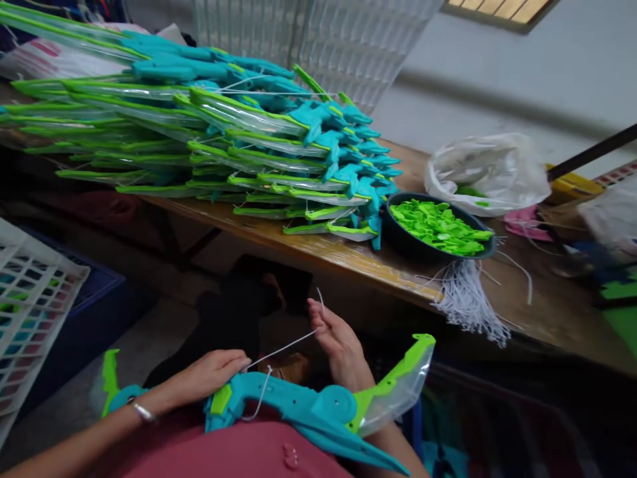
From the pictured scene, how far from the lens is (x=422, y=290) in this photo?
1.744 feet

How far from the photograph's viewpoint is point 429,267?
610 mm

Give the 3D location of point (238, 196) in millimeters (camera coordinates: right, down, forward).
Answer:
(-207, -147, 509)

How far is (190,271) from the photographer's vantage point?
98.0 centimetres

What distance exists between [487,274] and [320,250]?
472 mm

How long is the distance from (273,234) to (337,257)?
6.48 inches

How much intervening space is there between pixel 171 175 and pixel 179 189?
0.080 m

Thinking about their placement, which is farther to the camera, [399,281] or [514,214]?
[514,214]

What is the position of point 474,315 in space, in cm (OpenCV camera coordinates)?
(31.7, 21.1, 51.6)

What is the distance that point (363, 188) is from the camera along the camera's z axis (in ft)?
1.688

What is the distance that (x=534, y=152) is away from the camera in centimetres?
74.4

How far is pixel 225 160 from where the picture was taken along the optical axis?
34.9 centimetres

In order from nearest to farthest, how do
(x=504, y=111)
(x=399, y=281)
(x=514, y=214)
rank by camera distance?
(x=399, y=281), (x=514, y=214), (x=504, y=111)

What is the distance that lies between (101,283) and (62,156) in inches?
18.43

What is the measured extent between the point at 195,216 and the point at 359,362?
51.3cm

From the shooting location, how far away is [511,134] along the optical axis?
0.760 metres

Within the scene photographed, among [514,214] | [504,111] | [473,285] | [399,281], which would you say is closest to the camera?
[399,281]

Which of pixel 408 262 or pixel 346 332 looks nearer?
pixel 346 332

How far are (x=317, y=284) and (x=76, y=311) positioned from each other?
3.273ft

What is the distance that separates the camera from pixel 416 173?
1041mm

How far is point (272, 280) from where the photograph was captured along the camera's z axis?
902mm

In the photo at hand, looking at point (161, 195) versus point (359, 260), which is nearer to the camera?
point (161, 195)

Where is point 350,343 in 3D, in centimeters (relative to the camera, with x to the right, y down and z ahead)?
(5.3, 24.7, 39.2)
